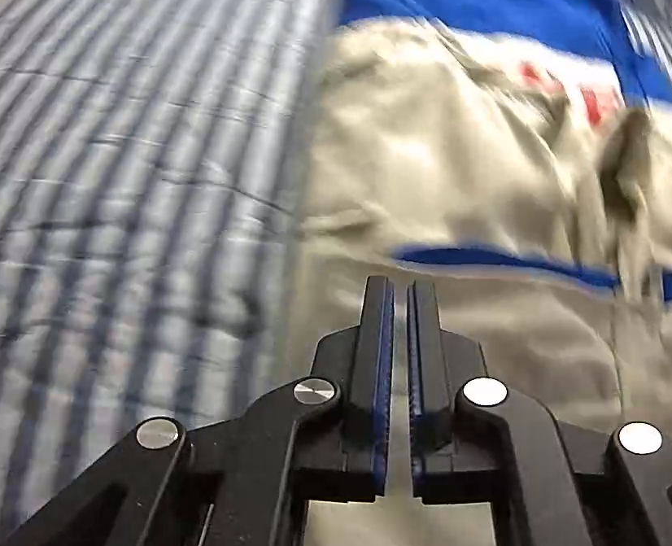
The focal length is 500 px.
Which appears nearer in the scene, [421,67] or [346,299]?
[346,299]

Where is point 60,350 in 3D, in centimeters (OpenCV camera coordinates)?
(-11.8, 3.8, 19.0)

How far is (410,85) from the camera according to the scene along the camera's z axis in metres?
0.26

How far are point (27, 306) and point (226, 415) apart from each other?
0.10 meters

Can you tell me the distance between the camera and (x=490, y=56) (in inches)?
13.31

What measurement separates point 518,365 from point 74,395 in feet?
0.60

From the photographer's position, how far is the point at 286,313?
22.3cm

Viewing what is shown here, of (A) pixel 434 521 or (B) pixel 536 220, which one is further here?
(B) pixel 536 220

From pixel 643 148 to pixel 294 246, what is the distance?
0.767 feet

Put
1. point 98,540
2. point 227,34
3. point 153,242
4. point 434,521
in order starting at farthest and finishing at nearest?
1. point 227,34
2. point 153,242
3. point 434,521
4. point 98,540

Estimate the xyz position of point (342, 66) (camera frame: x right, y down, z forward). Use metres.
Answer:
(0.003, -0.121, 0.278)

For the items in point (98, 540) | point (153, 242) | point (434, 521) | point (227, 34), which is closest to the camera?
point (98, 540)

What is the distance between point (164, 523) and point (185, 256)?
17.5cm

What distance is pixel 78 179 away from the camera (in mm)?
228

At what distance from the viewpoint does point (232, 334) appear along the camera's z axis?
21.1 centimetres

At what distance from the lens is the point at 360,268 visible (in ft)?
0.67

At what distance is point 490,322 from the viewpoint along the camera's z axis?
199mm

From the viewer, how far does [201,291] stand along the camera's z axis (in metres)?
0.22

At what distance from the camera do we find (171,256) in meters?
0.22

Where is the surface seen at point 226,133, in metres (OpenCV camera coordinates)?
(-0.061, -0.074, 0.264)

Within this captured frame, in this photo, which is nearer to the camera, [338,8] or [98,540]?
[98,540]

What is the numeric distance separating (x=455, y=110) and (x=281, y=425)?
229 mm

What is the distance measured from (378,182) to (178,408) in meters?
0.13
